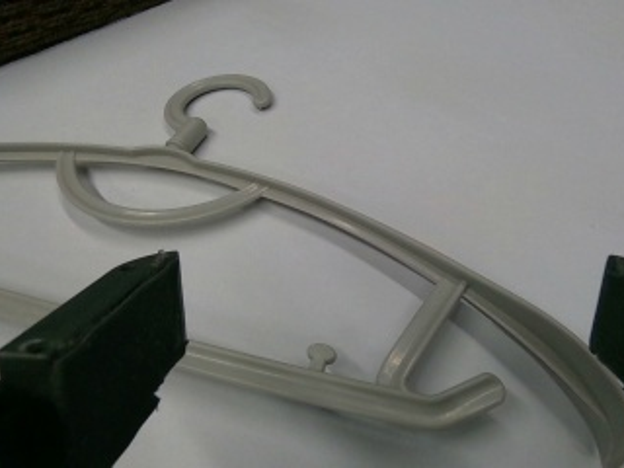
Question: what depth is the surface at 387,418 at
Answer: Looks like 0.139 m.

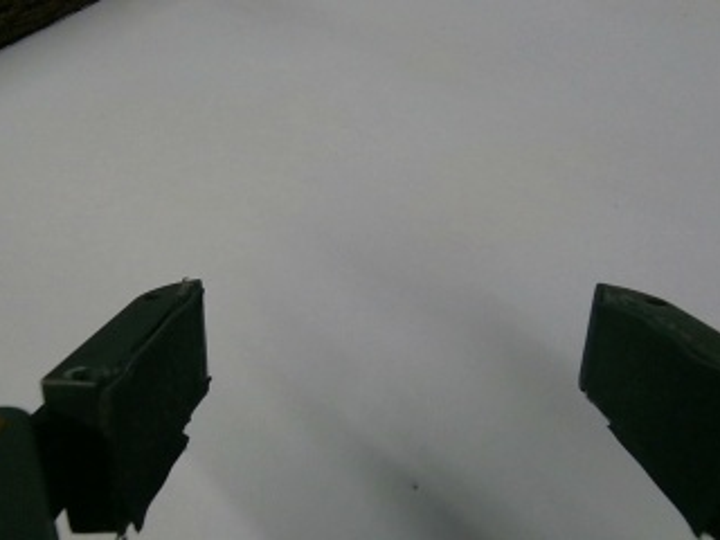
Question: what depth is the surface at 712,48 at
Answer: Looks like 0.254 m.

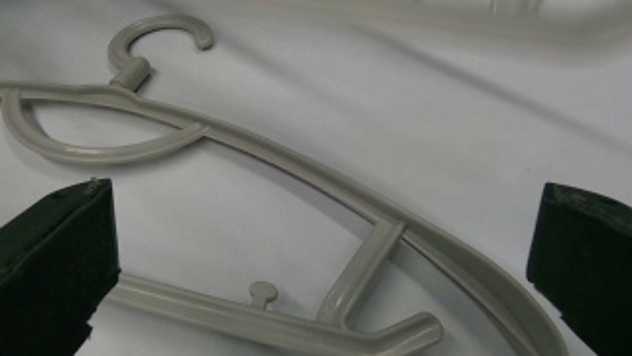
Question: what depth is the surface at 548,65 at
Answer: Looks like 0.253 m.

